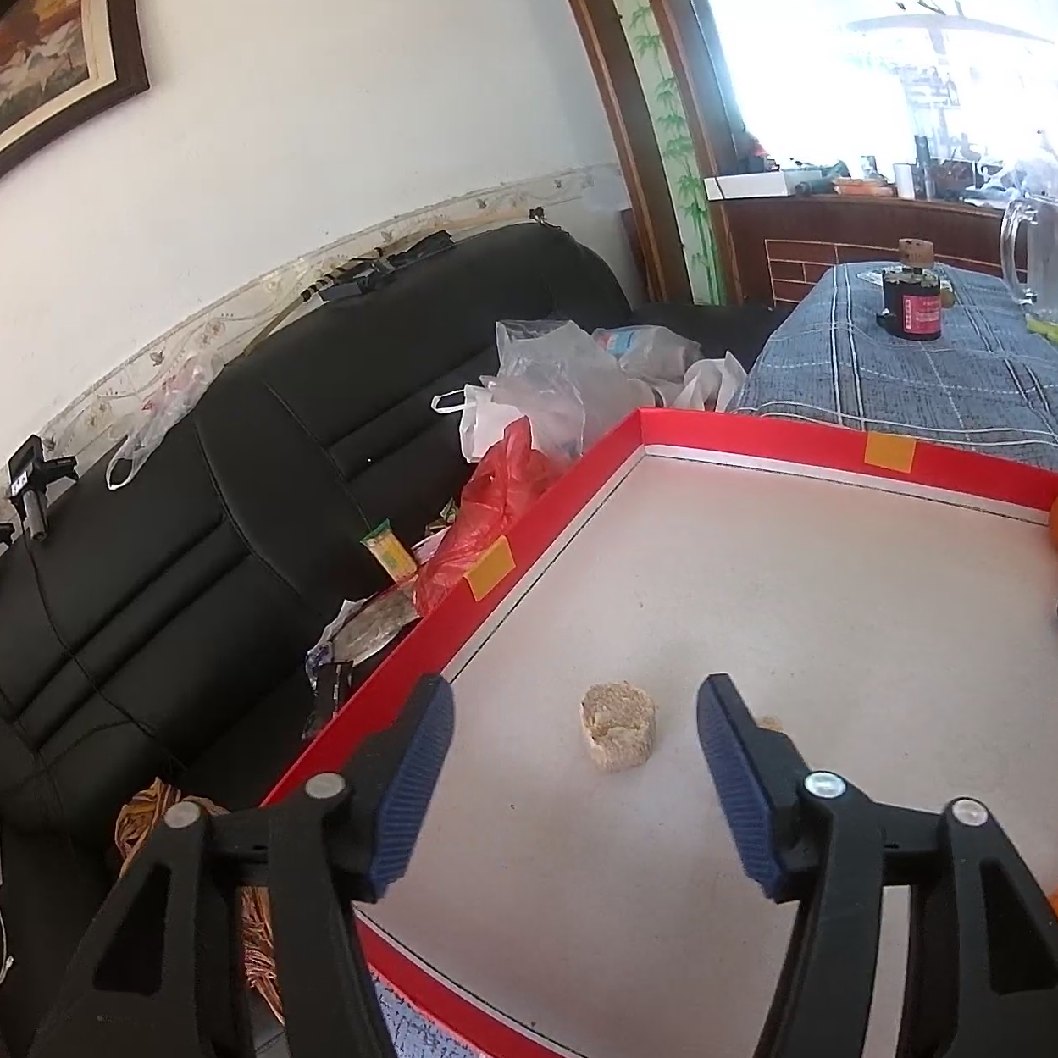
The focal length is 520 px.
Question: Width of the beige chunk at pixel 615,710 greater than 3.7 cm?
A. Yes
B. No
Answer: B.

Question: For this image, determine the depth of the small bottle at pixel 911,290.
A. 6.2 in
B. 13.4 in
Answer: B.

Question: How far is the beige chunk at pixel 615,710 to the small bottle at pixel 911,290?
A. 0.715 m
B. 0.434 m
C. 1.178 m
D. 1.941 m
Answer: B.

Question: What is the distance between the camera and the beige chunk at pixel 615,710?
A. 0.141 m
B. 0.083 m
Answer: A.

